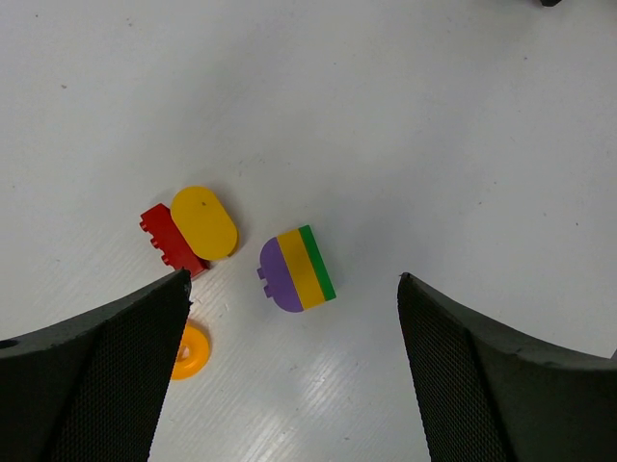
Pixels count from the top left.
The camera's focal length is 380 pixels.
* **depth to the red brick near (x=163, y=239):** 11.6 inches.
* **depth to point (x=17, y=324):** 11.9 inches.
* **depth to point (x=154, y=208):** 11.7 inches.
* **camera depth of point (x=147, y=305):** 4.4 inches.
